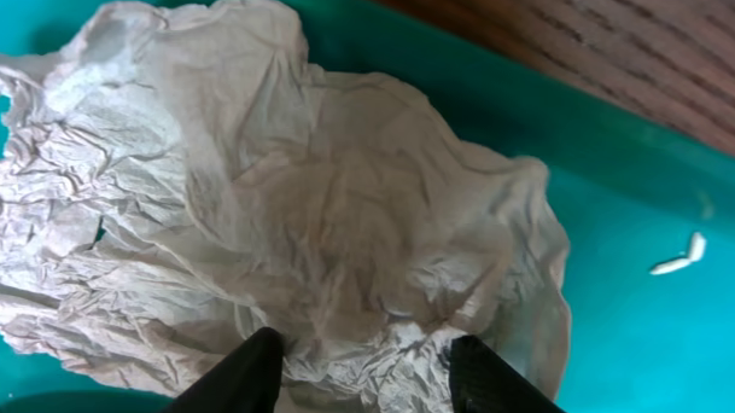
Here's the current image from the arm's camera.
The range from the camera to the napkin at (318, 198) is 3.2 inches.
The distance from the camera to point (267, 289) is 3.3 inches.
Seen from the camera, point (245, 21) lies at a depth of 2.9 inches.
In this image, the depth of point (472, 294) is roughly 3.2 inches.
From the lens, point (121, 300) is about 3.7 inches away.
Point (472, 294) and the napkin at (318, 198) sit about 1.5 inches from each other.
Relative to the camera, point (696, 164) sits at a depth of 3.1 inches.
